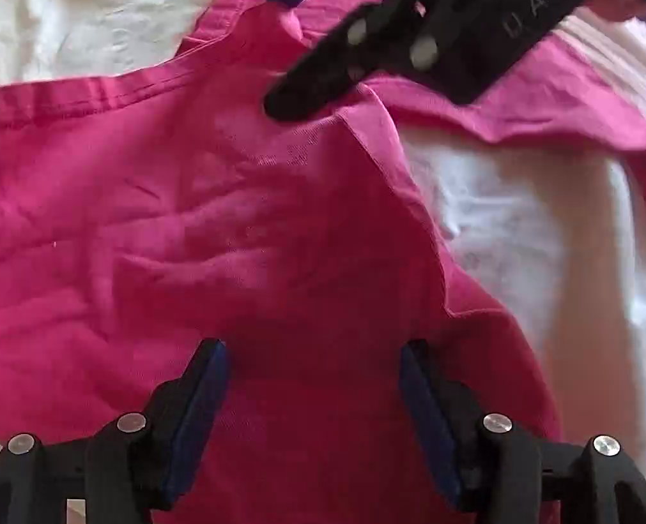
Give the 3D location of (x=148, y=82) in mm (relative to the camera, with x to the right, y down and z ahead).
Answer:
(-79, -81, 153)

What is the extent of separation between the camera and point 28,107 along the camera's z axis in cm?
13.2

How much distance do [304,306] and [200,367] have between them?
3.8 centimetres

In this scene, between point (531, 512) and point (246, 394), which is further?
point (246, 394)

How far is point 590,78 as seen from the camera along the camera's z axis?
0.588 feet

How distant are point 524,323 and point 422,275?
0.06 meters

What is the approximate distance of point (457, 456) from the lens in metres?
0.07

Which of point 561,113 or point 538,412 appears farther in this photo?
point 561,113

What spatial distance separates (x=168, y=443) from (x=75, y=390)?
0.209ft

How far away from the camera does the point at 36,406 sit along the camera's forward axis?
0.10m

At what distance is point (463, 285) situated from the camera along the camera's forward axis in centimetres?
11.3

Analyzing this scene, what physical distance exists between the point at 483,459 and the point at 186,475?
0.203 ft

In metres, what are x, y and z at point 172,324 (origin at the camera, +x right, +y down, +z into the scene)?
(-0.048, 0.021, 0.119)

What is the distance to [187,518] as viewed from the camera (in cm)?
10.1

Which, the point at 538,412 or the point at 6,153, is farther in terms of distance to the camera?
the point at 6,153

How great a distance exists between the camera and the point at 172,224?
13.1 cm

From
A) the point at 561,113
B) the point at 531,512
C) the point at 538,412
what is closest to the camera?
the point at 531,512

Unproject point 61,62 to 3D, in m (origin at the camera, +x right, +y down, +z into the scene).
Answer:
(-0.159, -0.119, 0.176)

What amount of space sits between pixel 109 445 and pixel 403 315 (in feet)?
0.28

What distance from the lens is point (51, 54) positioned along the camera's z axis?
0.18 meters

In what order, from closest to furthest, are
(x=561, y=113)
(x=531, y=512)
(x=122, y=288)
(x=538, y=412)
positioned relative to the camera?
(x=531, y=512)
(x=538, y=412)
(x=122, y=288)
(x=561, y=113)

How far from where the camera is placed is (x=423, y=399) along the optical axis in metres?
0.09

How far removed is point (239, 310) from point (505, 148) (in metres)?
0.13
